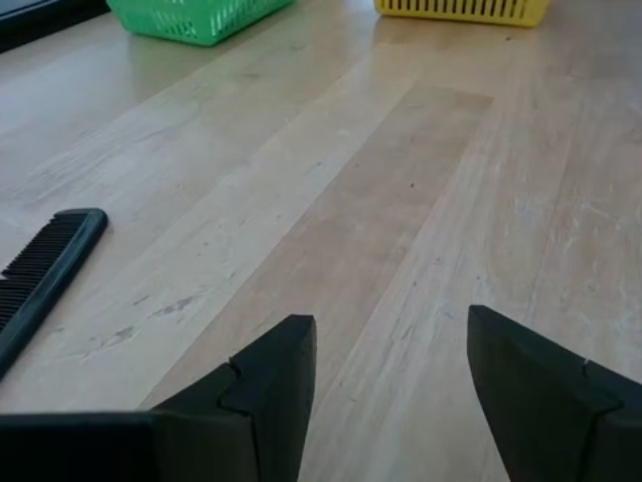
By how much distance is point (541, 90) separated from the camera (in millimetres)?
249

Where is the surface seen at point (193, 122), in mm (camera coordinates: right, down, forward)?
(-71, -66, 248)

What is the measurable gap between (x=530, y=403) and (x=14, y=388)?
0.146 m

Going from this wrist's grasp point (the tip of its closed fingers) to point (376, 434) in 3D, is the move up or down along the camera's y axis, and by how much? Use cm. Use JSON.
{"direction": "down", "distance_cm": 3.3}

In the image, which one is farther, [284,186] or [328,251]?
[284,186]

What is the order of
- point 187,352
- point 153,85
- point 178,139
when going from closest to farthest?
point 187,352
point 178,139
point 153,85

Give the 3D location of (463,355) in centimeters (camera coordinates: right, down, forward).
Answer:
(4.4, 3.6, 13.1)

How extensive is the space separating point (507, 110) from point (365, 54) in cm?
11.4

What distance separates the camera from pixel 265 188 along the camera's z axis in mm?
200

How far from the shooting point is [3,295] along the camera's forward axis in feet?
0.528

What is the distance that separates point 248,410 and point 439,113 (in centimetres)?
21.5

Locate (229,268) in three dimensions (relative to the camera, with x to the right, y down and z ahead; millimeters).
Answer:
(-34, 10, 166)

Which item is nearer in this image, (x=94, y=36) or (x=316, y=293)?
(x=316, y=293)

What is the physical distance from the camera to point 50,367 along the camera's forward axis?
141mm

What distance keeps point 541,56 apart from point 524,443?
28.5 cm

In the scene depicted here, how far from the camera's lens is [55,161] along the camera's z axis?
0.230 metres

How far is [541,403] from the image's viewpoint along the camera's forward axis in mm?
70

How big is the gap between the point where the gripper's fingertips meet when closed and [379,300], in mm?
41

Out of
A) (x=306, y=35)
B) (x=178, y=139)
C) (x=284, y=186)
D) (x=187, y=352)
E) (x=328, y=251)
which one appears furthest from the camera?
(x=306, y=35)

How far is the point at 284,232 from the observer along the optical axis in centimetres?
17.8

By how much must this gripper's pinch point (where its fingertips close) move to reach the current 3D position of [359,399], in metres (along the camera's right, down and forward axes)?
(-0.006, 0.026, 0.016)

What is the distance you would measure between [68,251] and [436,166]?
16.0cm

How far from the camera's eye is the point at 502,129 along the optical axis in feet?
0.729

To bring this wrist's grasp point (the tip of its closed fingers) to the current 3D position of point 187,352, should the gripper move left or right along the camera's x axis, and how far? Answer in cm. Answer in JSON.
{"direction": "left", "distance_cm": 6.0}

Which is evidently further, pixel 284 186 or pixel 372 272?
pixel 284 186

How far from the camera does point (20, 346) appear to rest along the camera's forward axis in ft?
0.481

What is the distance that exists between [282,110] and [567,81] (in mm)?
174
